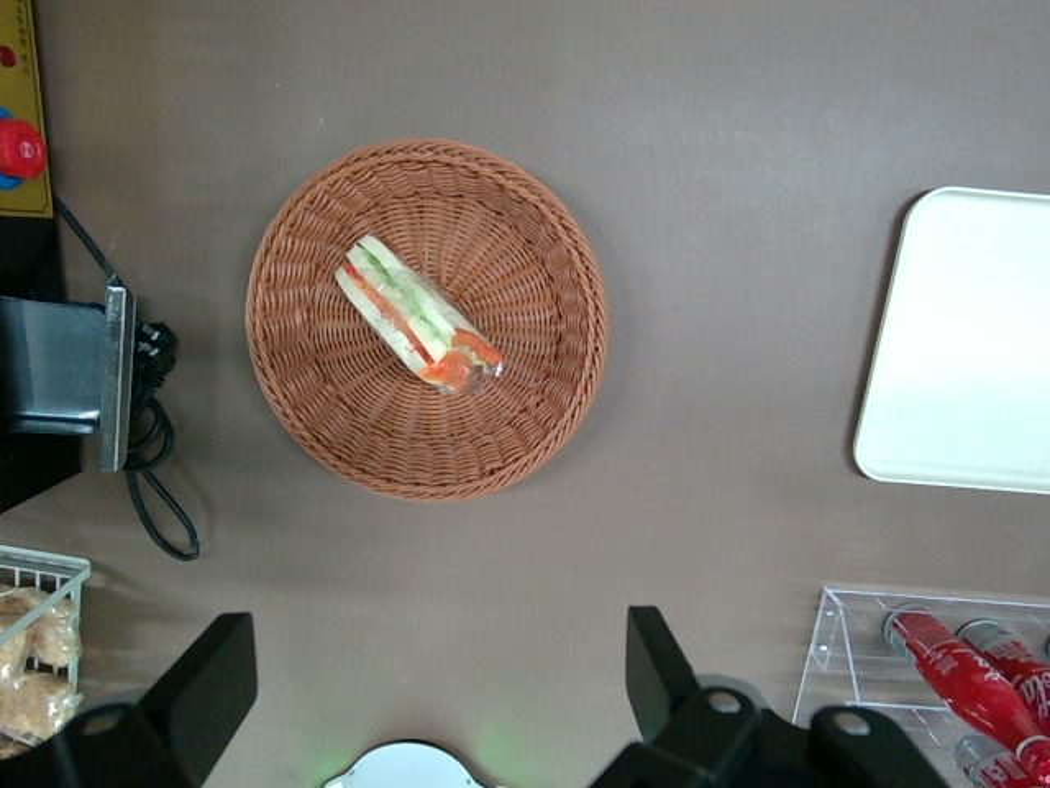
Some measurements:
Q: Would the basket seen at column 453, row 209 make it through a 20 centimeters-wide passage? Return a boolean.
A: False
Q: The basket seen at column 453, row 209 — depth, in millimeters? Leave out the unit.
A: 528
